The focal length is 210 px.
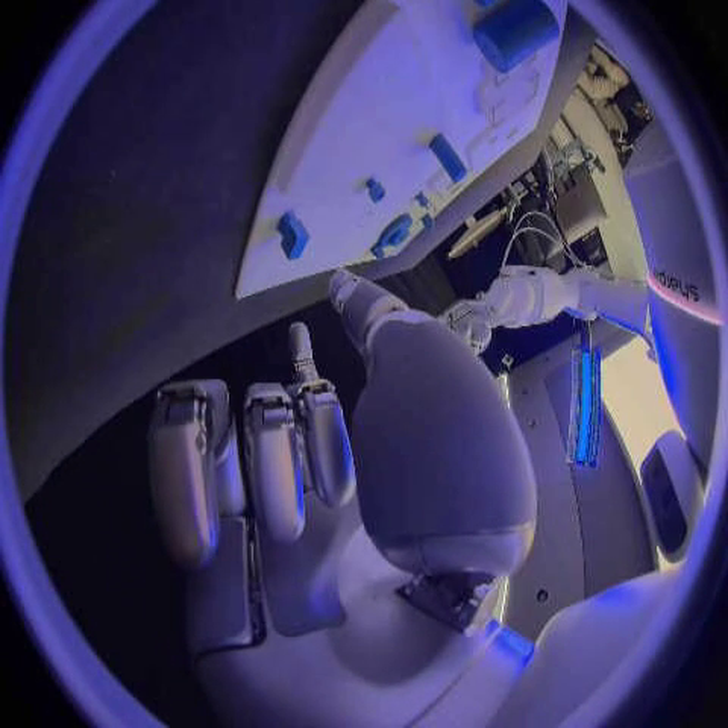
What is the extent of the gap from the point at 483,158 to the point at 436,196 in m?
0.10

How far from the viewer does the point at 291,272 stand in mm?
225

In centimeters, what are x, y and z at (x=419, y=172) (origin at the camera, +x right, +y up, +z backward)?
(6.7, 16.6, -18.0)

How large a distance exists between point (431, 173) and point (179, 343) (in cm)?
32.9

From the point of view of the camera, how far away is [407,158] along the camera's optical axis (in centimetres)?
14.4

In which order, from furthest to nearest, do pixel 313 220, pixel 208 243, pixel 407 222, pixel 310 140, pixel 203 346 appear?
pixel 407 222
pixel 203 346
pixel 313 220
pixel 208 243
pixel 310 140

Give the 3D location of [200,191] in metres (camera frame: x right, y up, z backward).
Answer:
(-0.090, 0.079, -0.082)

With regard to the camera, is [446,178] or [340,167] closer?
[340,167]

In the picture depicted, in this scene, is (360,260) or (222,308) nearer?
(222,308)

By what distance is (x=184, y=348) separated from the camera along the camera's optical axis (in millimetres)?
186

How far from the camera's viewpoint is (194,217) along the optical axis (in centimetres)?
9.2

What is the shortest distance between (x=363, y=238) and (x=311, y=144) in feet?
0.63

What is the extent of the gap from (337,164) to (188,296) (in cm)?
14.7

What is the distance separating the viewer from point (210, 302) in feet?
0.55

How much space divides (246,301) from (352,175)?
0.16m

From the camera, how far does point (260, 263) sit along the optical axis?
17.1 cm

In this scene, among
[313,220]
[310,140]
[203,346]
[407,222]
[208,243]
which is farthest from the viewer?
[407,222]

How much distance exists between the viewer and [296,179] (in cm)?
10.3

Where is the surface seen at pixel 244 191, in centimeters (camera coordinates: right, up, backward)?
(-7.4, 9.0, -10.5)

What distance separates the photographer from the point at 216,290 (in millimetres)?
162

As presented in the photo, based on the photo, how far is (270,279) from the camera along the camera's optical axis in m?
0.21

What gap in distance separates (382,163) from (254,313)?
0.698ft

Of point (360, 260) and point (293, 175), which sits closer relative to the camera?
point (293, 175)
